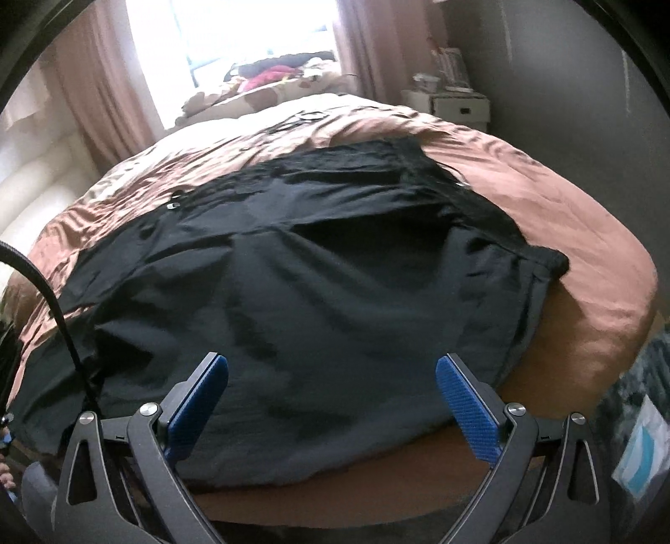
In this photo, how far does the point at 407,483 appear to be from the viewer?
122 mm

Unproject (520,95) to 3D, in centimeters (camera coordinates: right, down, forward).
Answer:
(101.7, -100.2, 85.8)

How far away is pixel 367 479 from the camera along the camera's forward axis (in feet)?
0.428

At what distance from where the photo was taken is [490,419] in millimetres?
61

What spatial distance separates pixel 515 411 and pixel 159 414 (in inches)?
4.34

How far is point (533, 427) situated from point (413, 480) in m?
0.105

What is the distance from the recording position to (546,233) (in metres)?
0.198

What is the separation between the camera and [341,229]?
8.68 inches

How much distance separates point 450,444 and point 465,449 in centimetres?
1.1

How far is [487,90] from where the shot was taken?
1.084 meters

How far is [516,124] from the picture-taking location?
1.007 m

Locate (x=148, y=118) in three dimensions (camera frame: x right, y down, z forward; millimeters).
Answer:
(-1008, -913, 996)

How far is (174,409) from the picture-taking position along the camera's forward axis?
0.213 feet

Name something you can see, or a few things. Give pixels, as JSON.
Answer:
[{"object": "thin black cable", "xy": [65, 332]}]
